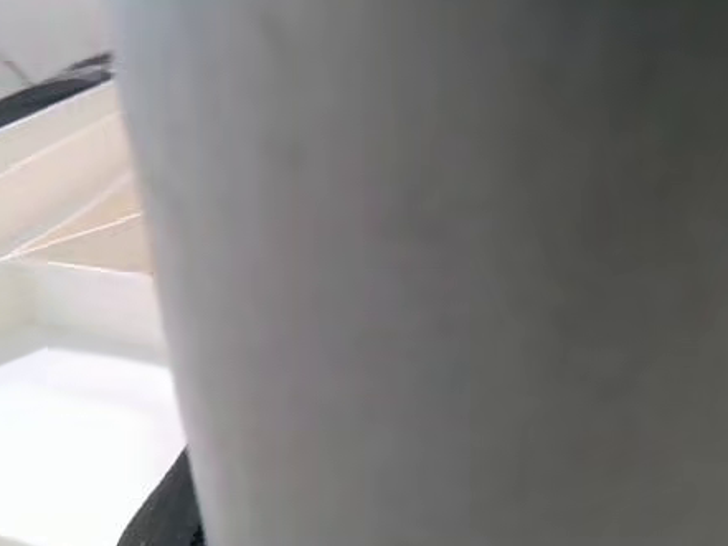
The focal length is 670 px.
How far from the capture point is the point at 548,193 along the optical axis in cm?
4.2

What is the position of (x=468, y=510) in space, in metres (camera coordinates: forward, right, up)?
(0.052, 0.008, -0.019)

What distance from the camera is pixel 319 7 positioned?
0.138ft

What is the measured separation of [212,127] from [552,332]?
28 mm

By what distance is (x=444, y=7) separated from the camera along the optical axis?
4.1 centimetres

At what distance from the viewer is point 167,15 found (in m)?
0.047

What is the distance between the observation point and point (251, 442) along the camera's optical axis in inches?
2.20

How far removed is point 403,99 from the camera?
0.042 metres

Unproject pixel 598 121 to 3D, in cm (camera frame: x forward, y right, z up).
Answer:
(4.1, 1.4, 0.9)

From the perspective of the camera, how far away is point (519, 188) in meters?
0.043

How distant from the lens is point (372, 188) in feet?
0.145

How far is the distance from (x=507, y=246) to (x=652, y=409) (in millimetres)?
18

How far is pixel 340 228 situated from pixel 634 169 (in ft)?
0.063

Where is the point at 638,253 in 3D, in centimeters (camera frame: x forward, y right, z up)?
(4.4, 1.8, 0.1)

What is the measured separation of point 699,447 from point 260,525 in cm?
3.7

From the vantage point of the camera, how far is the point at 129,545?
68 millimetres
